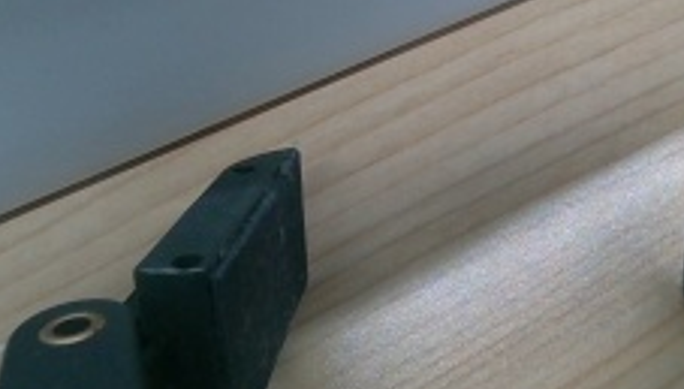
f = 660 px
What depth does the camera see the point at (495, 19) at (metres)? 0.131 m, roughly.
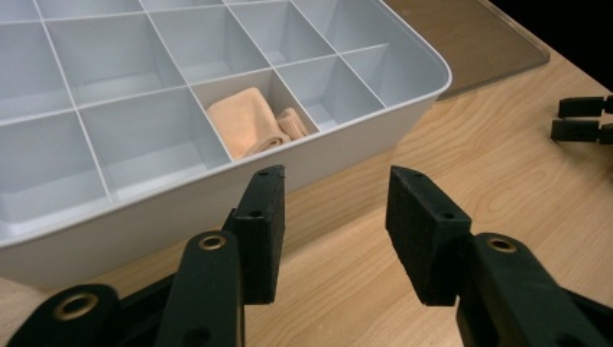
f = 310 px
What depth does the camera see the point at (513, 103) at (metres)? 0.385 m, roughly.
